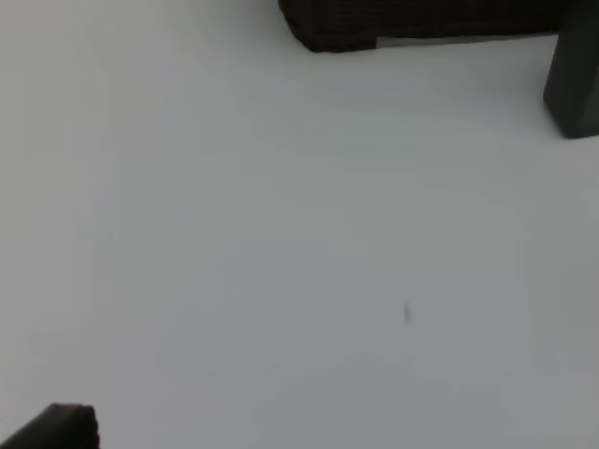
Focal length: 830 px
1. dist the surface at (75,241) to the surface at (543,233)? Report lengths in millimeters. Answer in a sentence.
My estimate is 263mm.
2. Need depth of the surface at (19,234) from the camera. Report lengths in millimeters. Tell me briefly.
473mm, roughly.
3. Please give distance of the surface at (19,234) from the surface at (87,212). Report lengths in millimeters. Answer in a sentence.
They're about 38mm apart.
